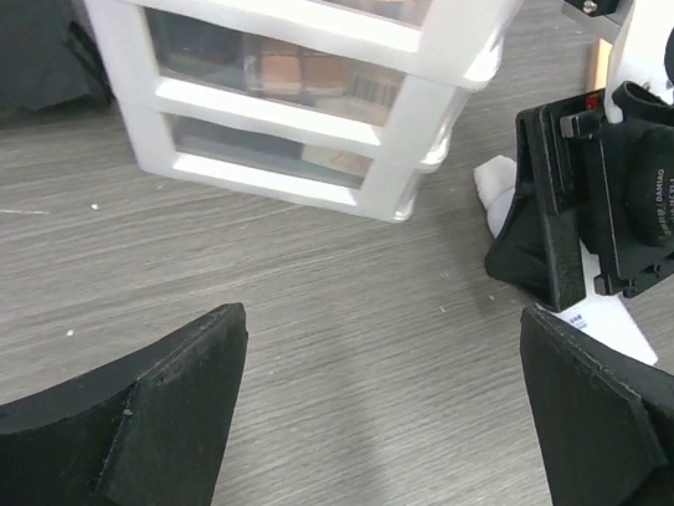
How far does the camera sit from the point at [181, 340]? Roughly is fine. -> Roughly 12 cm
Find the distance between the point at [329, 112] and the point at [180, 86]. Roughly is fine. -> Roughly 7 cm
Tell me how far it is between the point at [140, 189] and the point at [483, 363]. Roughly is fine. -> Roughly 22 cm
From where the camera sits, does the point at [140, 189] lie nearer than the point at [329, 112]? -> No
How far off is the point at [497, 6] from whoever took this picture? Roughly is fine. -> Roughly 18 cm
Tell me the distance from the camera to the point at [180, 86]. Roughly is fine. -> Roughly 26 cm
